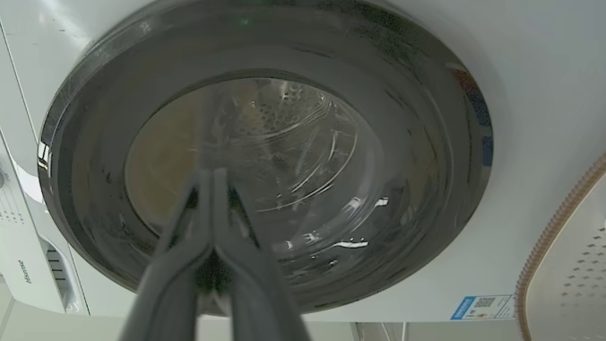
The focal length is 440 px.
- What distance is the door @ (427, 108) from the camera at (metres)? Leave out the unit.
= 0.453
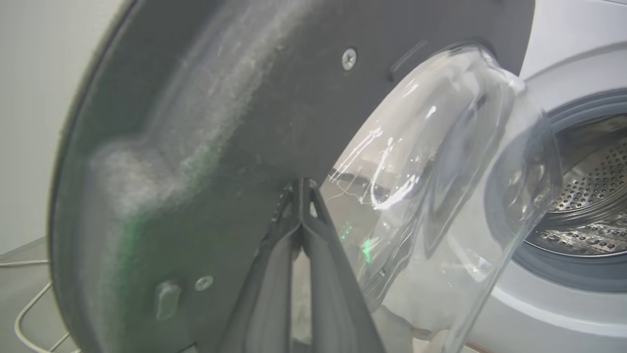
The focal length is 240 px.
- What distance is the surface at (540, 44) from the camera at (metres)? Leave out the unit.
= 0.311
